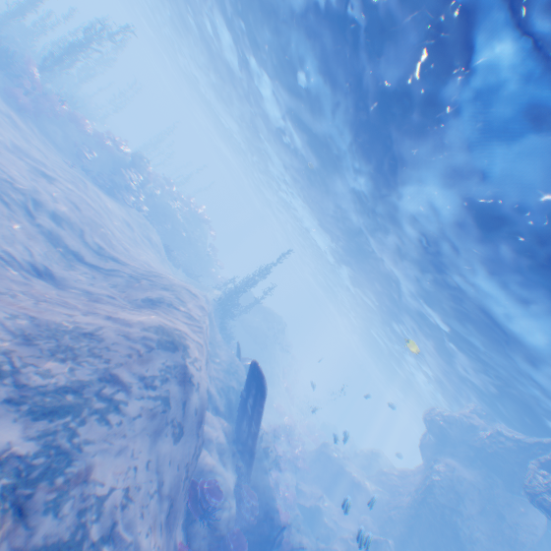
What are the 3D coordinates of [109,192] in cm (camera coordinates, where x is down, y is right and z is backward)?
(-583, -1150, -2245)

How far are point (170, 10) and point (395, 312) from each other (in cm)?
3282

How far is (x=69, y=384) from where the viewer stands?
19.1ft

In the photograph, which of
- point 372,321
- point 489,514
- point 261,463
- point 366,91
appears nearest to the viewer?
point 366,91

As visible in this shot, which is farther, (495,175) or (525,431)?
(525,431)

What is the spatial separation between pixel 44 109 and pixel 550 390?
2963cm

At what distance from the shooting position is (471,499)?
16.2 m

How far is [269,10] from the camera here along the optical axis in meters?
13.3

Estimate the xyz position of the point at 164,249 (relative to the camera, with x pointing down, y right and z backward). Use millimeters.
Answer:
(-2036, -8435, -24615)

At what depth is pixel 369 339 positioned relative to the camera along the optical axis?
4442 cm

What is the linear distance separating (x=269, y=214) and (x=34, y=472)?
53.2 metres

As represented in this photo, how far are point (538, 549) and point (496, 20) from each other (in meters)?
23.2

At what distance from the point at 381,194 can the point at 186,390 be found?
12.0 m

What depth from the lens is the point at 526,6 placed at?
538cm

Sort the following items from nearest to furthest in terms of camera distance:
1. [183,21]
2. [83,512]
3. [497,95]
[83,512], [497,95], [183,21]

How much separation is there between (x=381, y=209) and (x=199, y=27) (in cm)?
2064

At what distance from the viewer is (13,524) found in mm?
4107

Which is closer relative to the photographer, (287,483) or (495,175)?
(495,175)

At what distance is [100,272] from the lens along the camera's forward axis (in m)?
12.0

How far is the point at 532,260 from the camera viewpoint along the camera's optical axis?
350 inches

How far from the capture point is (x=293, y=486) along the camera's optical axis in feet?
72.7

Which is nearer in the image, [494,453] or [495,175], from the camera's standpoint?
[495,175]

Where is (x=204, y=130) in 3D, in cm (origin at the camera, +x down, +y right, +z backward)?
(-2972, -1440, -6453)
